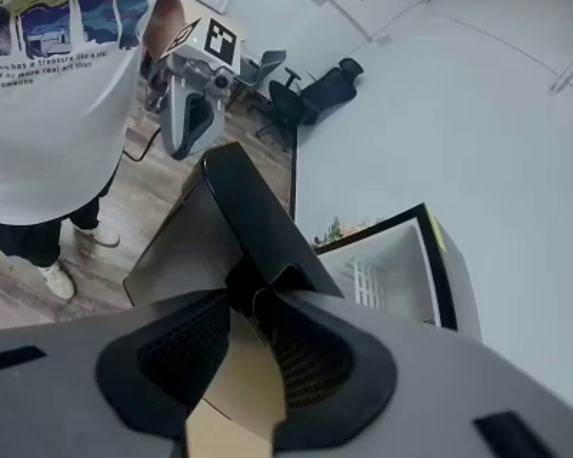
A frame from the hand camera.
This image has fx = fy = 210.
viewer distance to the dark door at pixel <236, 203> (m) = 0.11
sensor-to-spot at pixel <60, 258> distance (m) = 0.75
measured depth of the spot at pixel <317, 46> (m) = 1.84
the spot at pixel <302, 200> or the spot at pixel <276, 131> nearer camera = spot at pixel <302, 200>
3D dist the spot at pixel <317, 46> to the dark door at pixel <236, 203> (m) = 2.62
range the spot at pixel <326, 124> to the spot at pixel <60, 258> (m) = 2.41
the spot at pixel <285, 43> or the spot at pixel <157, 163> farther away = spot at pixel <285, 43>
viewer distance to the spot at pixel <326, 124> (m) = 2.09
